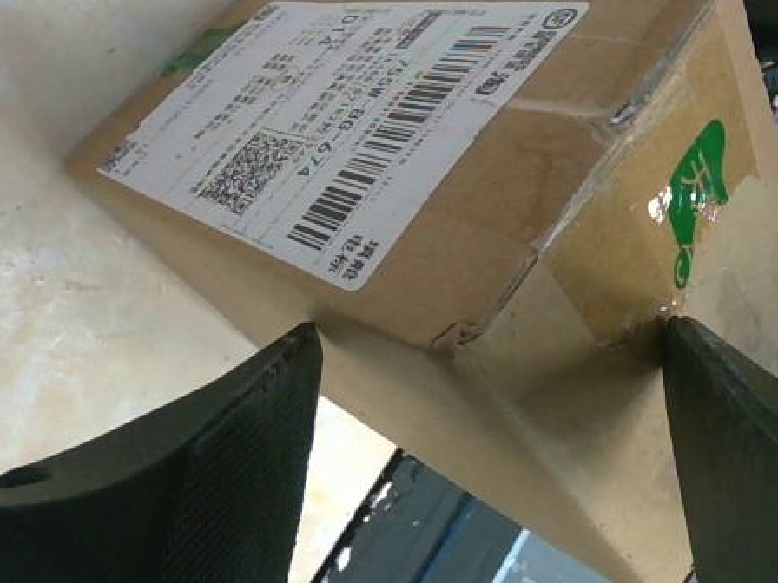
would the gripper's fingertips end up beyond the white barcode label @ x=306, y=139 after going 1.7cm forward?
=> no
Which way, left or right, should the white barcode label @ x=306, y=139 be dragged across the image to reach the box @ x=454, y=165?
=> right
